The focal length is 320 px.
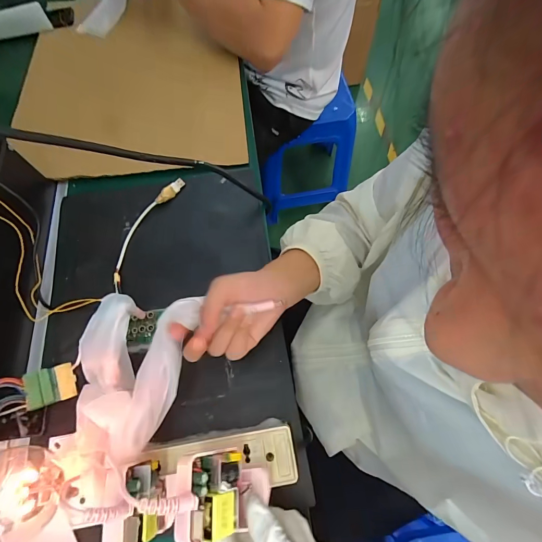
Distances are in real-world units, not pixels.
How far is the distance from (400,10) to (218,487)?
2.286m

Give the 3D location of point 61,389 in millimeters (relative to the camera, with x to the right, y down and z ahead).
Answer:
(-243, 137, 368)

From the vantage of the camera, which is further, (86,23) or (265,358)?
(86,23)

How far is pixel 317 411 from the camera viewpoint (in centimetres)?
47.1

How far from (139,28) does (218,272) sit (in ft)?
1.747

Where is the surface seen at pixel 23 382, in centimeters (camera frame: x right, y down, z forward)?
(-27.7, 12.5, 35.6)

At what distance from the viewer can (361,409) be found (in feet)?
1.477

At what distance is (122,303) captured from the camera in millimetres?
343

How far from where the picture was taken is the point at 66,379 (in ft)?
1.229

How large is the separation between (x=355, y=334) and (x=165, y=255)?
12.47 inches

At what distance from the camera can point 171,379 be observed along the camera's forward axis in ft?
1.004

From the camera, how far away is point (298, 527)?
0.280 m

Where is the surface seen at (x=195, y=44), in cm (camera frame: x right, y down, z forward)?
(-14.0, -42.1, 59.0)

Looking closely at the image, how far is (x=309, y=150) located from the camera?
140.9 cm

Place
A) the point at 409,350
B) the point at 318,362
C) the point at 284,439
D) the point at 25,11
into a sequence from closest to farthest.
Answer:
1. the point at 409,350
2. the point at 284,439
3. the point at 318,362
4. the point at 25,11

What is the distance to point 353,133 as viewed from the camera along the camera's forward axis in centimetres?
109.1

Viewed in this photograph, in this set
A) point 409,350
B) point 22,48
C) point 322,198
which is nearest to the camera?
point 409,350

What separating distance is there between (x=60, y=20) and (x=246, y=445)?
33.60 inches

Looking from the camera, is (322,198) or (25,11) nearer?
(25,11)

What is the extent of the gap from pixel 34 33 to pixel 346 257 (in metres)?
0.779

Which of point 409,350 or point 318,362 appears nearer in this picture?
point 409,350

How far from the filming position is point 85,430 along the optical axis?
0.300 metres

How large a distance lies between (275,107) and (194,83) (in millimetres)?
284
